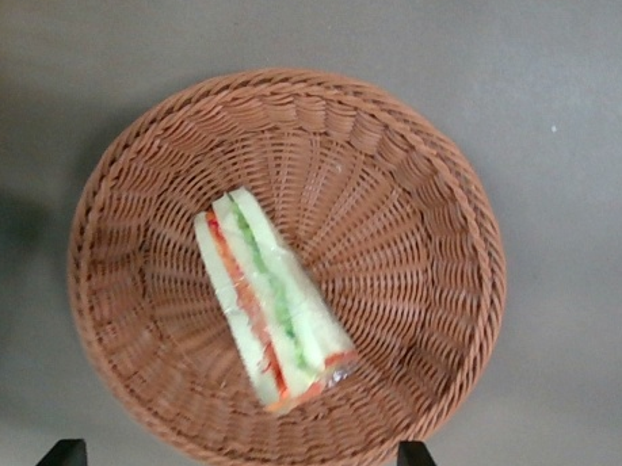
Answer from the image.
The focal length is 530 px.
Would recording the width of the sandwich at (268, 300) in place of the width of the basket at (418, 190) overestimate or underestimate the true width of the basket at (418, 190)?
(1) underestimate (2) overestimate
(1) underestimate
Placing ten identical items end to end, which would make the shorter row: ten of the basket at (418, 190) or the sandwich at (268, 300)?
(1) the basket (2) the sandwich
(2) the sandwich
